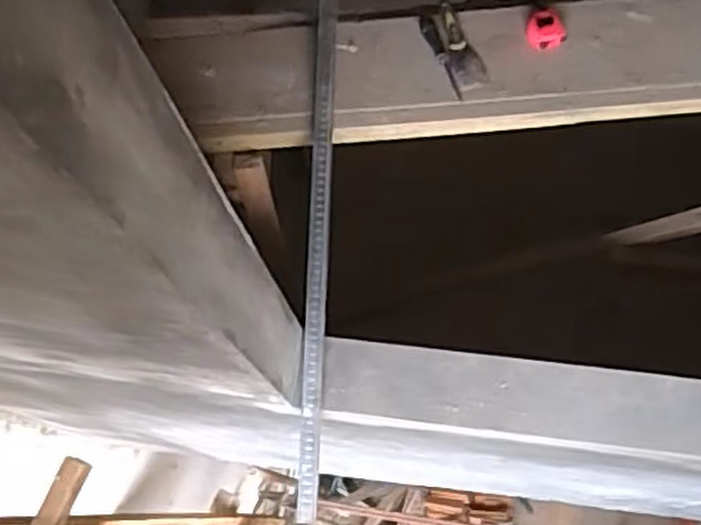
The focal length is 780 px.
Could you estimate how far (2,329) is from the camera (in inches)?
43.63

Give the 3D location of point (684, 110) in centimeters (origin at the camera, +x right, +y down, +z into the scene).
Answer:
(66.0, -29.6, 153.8)

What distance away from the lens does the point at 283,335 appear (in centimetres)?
125.9

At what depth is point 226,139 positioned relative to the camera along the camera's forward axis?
1573 millimetres

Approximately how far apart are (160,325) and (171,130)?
0.293 metres

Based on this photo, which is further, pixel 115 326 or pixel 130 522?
pixel 130 522

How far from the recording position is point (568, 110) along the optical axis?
1.548 meters

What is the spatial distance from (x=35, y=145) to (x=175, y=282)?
11.10 inches

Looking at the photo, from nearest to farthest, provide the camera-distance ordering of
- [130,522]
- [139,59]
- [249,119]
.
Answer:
[139,59], [249,119], [130,522]

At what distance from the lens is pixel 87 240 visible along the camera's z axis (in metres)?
0.700

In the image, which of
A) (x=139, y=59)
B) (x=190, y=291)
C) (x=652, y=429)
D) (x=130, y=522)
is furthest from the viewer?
(x=130, y=522)

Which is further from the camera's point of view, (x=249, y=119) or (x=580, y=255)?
(x=580, y=255)

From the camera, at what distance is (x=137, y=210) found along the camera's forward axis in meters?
0.695

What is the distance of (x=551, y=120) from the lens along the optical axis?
61.67 inches

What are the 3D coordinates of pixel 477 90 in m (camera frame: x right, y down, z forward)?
(0.251, -0.333, 1.553)

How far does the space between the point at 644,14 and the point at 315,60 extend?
657mm

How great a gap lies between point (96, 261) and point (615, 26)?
1.211 metres

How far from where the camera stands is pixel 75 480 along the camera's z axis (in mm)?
1424

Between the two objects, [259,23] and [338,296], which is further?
[338,296]

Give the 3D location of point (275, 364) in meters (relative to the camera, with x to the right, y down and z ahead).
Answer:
(-0.116, 0.160, 1.208)

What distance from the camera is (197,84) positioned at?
5.221 ft

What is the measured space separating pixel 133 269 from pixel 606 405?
3.151 feet

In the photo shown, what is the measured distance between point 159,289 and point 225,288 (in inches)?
6.61
